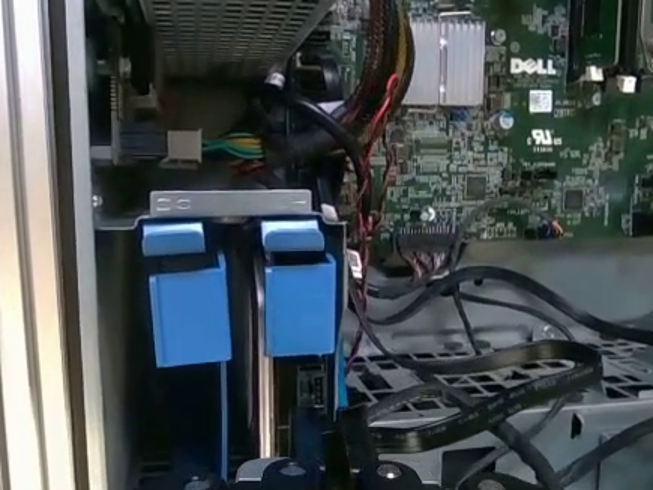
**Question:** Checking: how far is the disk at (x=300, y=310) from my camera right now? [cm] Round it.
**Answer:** Somewhere near 17 centimeters.

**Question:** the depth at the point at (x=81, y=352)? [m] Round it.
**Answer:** Estimated at 0.14 meters.

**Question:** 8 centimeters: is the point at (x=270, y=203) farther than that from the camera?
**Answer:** yes

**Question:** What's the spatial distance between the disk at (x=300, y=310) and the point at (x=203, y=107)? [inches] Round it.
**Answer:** They're about 6 inches apart.

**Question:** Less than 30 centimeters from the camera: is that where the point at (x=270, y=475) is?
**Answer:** yes

